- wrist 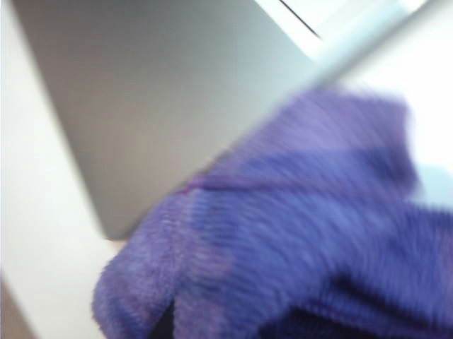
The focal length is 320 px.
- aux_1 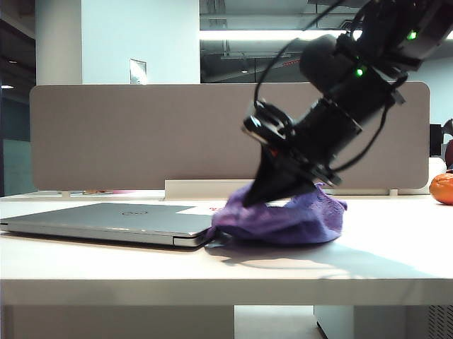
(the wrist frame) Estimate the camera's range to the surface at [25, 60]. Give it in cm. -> 25.6
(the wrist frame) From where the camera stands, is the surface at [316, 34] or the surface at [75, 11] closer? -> surface at [316, 34]
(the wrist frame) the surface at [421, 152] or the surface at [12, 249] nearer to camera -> surface at [421, 152]
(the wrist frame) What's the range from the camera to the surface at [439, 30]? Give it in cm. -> 14.0
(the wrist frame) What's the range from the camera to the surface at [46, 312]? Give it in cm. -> 19.0
